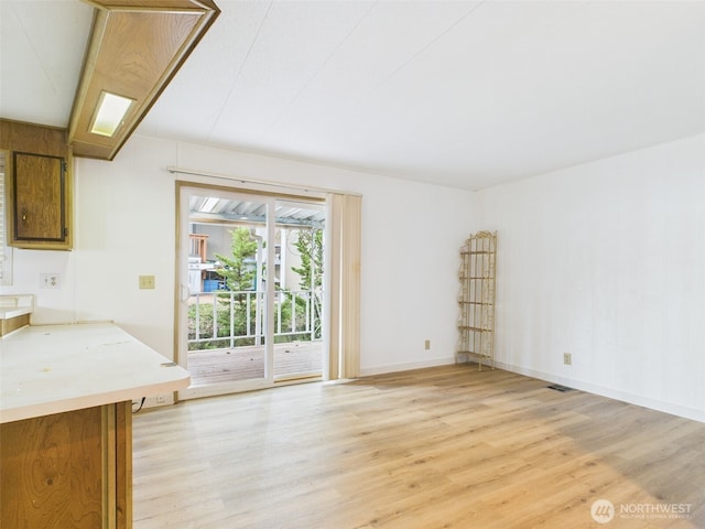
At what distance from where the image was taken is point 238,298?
4.14m

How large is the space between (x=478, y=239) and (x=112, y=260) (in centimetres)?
420

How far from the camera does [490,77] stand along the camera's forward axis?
6.90ft

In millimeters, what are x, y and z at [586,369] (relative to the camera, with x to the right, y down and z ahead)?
(2427, 1091, 3709)

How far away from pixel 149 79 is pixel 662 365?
172 inches

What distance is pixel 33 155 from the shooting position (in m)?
2.46

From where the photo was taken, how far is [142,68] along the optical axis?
1.59m

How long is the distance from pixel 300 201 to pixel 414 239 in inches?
61.2

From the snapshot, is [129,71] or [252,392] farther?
[252,392]

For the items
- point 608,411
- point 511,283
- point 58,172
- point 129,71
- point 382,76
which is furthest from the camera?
point 511,283

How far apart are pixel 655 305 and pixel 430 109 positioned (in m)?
2.72

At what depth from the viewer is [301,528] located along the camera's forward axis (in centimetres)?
166

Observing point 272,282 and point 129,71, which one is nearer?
point 129,71

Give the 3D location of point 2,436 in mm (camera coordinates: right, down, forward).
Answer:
(-948, 467, 969)

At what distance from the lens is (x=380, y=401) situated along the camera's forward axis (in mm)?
3301

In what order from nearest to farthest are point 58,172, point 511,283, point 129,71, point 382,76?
point 129,71, point 382,76, point 58,172, point 511,283

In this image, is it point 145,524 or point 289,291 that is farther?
point 289,291

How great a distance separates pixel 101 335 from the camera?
2.04 m

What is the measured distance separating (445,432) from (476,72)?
2.45 meters

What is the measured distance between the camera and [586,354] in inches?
146

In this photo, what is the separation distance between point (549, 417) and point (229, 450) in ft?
8.36

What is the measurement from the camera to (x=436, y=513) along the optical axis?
70.1 inches

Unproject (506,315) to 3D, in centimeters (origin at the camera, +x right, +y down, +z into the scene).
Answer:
(195, 65, 455)
